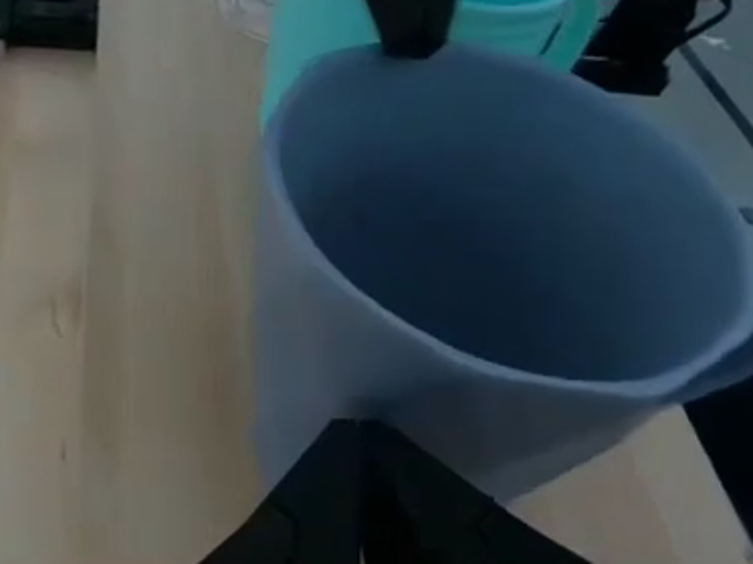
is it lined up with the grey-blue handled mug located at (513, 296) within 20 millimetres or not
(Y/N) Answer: N.
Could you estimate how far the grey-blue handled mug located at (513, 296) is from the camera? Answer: 159 millimetres.
